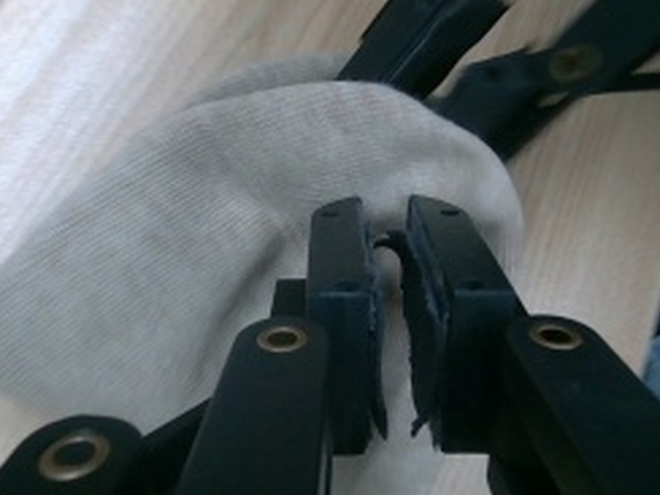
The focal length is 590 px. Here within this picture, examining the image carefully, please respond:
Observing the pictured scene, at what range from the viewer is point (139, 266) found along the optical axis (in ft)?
0.304

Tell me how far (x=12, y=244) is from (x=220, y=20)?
0.234 feet

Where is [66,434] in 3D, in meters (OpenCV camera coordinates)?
(-0.027, 0.019, 0.061)

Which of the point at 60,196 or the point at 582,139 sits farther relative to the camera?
the point at 582,139

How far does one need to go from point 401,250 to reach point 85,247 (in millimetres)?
50

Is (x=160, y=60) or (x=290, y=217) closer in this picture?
(x=290, y=217)

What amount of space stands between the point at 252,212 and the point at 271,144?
0.038 ft

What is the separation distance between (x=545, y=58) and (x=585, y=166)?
2.72 inches

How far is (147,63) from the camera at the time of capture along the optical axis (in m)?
0.140

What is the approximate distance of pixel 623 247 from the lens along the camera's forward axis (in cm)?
14.7

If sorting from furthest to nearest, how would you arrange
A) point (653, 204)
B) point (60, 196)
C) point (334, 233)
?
point (653, 204)
point (60, 196)
point (334, 233)

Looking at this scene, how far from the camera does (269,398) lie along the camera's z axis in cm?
6.1

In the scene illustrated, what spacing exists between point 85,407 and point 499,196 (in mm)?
77

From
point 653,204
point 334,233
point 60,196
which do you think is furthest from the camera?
point 653,204

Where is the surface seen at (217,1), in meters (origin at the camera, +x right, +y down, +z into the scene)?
(-0.028, -0.061, 0.147)

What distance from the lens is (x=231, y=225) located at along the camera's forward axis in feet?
0.311

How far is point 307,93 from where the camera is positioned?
0.088m

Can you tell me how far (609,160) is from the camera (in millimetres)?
153

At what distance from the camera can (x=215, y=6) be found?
146 mm

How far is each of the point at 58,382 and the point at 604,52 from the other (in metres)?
0.099

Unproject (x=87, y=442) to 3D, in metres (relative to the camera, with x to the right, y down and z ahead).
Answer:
(-0.025, 0.020, 0.061)

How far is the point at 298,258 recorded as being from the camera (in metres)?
0.103

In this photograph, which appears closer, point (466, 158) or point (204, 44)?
point (466, 158)
